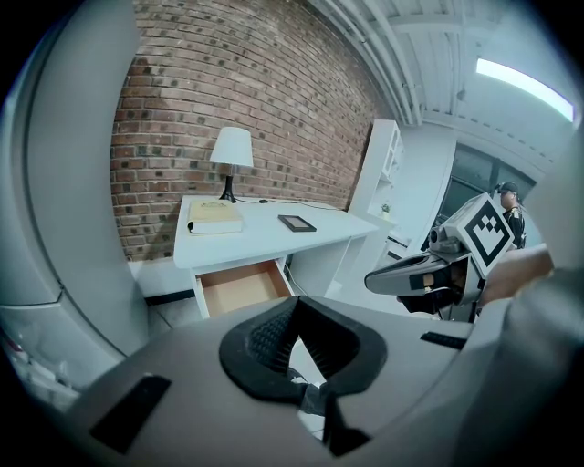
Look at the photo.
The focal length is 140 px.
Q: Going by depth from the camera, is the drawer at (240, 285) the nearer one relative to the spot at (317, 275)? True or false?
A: true
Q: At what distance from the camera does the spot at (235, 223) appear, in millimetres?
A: Roughly 394 mm.
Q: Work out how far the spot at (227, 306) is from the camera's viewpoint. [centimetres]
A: Looks like 42.5 cm.
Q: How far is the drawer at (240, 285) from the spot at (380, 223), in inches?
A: They're about 61.8 in apart.
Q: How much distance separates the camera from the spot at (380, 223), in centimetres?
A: Roughly 145.0 cm from the viewpoint.
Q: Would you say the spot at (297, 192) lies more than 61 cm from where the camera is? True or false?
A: true
